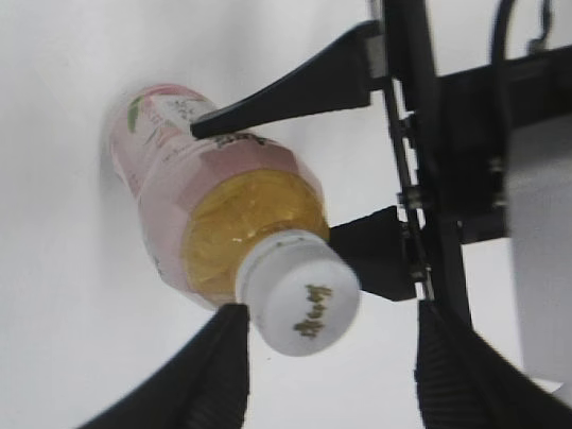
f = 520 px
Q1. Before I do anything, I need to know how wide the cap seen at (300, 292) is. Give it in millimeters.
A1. 37 mm

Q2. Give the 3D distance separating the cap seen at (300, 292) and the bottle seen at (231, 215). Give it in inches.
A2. 1.7 in

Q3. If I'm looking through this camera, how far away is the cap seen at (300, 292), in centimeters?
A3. 14.4 cm

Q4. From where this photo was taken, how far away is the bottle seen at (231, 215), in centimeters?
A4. 17.3 cm

